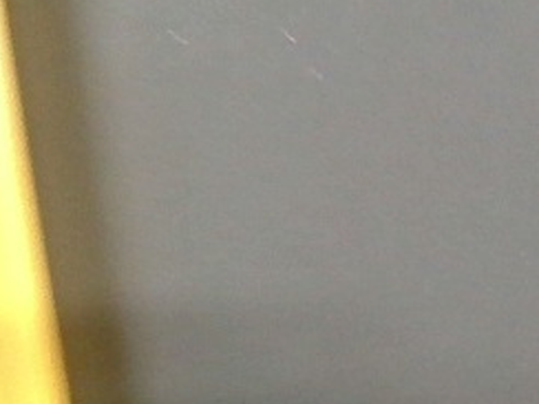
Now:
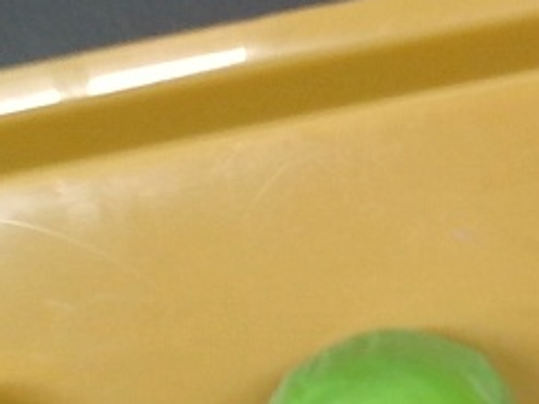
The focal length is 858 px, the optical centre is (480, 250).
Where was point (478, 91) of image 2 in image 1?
out of view
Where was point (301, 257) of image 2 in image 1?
out of view
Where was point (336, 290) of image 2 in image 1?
out of view
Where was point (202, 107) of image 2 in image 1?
out of view
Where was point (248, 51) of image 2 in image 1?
out of view
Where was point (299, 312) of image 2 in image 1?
out of view
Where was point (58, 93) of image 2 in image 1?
out of view
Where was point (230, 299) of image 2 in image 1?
out of view
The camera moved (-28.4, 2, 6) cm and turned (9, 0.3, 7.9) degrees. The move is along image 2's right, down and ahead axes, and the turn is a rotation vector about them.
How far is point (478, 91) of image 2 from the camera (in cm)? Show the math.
In image 1: out of view, so can't triangulate
Depth by eye ≈ 26.5 cm
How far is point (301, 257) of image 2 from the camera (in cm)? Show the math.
In image 1: out of view, so can't triangulate
Depth by eye ≈ 26.6 cm
